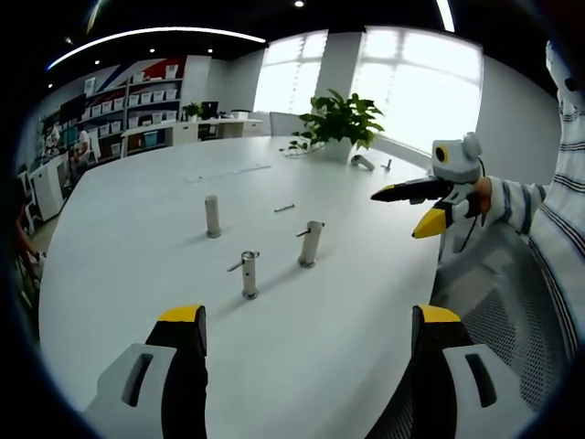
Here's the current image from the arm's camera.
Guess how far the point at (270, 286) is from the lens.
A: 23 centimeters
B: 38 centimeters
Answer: A: 23 centimeters
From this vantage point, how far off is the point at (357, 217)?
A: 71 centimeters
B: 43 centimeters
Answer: B: 43 centimeters
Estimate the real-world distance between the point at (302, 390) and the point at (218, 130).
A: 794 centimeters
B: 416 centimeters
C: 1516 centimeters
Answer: B: 416 centimeters
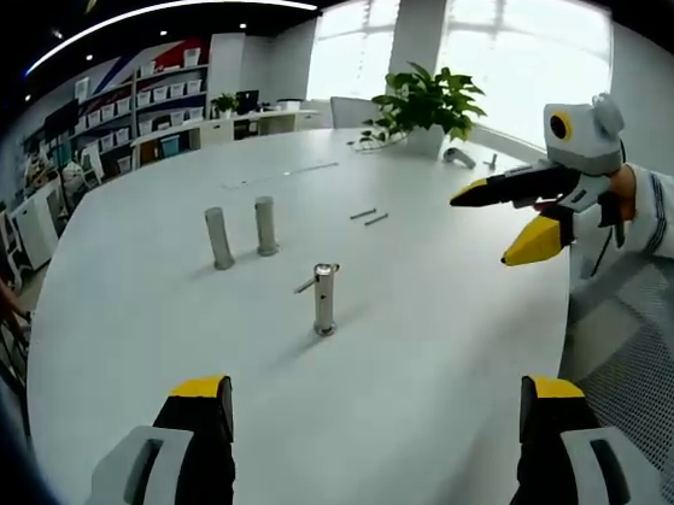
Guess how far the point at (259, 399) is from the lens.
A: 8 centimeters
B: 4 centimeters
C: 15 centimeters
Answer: C: 15 centimeters
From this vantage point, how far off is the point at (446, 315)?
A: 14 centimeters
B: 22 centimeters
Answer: B: 22 centimeters
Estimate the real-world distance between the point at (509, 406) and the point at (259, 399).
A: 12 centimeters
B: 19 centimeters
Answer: B: 19 centimeters
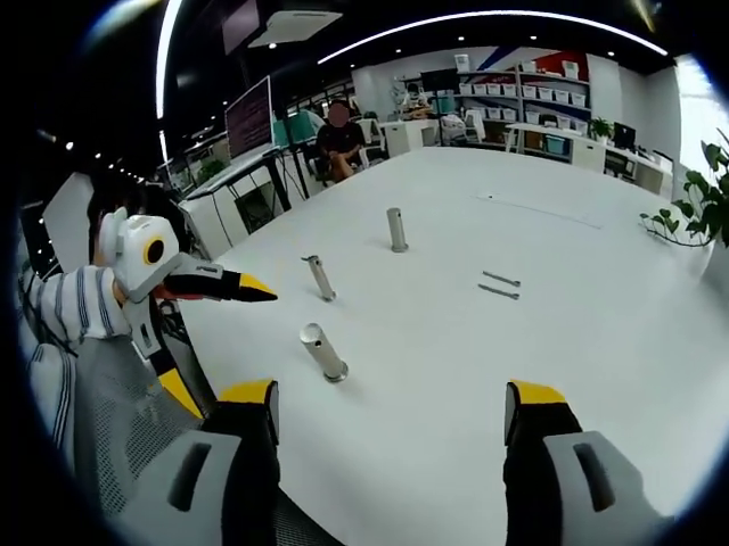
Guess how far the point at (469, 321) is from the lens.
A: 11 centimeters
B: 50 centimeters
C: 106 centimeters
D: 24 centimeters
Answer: D: 24 centimeters
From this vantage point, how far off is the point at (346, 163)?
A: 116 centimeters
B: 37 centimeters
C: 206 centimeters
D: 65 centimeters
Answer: C: 206 centimeters
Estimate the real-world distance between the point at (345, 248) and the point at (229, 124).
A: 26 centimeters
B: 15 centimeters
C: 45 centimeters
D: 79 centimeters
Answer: D: 79 centimeters
